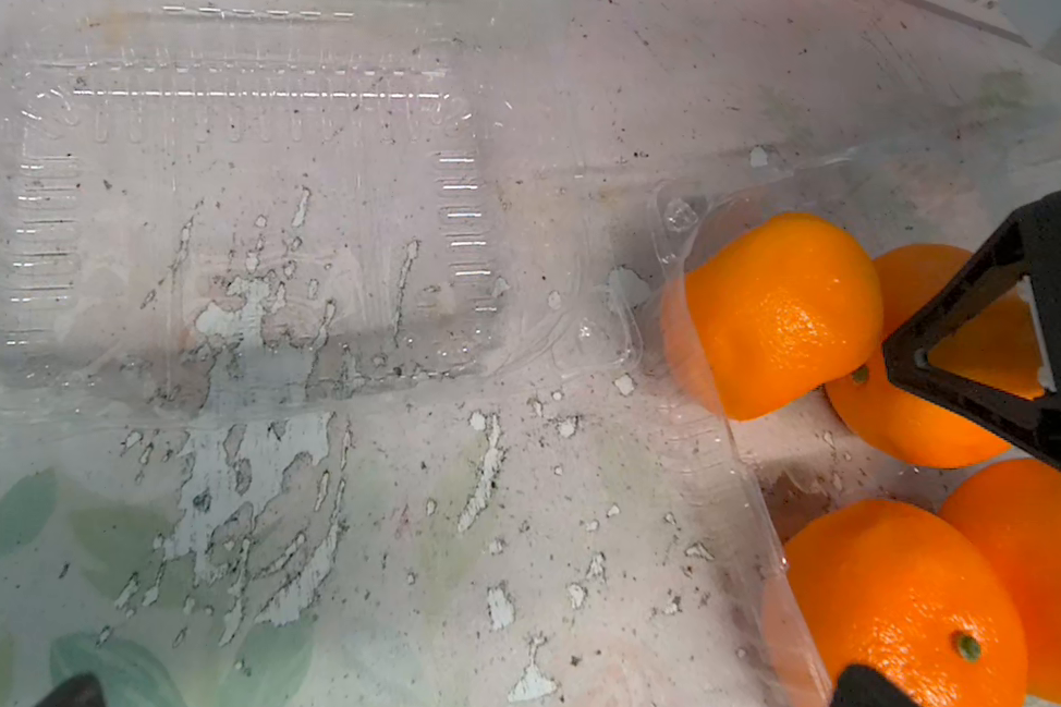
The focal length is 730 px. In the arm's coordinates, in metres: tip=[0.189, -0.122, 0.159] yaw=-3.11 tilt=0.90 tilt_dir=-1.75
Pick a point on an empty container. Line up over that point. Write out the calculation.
Empty container: at (216, 197)
Spot straight below the gripper: (350, 633)
Offset right in the image: about -0.058 m
Offset up in the image: about 0.137 m
Image right, in the arm's axes = (cos(yaw), sin(yaw)) = (cos(-3.11), sin(-3.11)) = (-1.000, -0.032)
Image up, in the arm's axes = (-sin(yaw), cos(yaw)) = (0.032, -1.000)
Move = offset right * image right + offset up * image up = -0.058 * (-1.000, -0.032) + 0.137 * (0.032, -1.000) = (0.062, -0.135) m
Target = tip + move = (0.189, -0.122) + (0.062, -0.135) = (0.251, -0.257) m
Length of the move = sqrt(0.062^2 + (-0.135)^2) = 0.149 m
Already lined up (within 0.02 m)? 0.149 >= 0.02, so no
